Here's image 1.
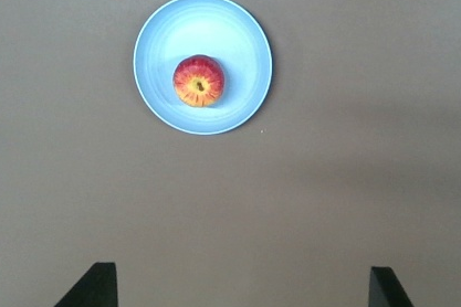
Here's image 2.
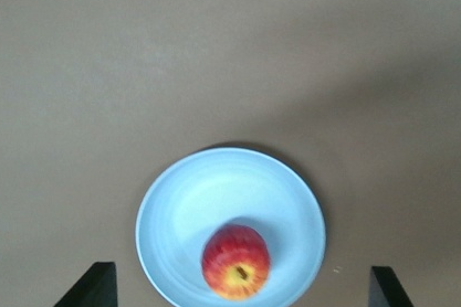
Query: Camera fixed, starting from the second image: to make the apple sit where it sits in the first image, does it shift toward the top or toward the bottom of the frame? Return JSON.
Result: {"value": "toward the top"}
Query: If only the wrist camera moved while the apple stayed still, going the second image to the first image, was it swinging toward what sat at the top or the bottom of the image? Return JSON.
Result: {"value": "the bottom"}
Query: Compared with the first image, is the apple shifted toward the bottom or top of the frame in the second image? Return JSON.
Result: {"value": "bottom"}
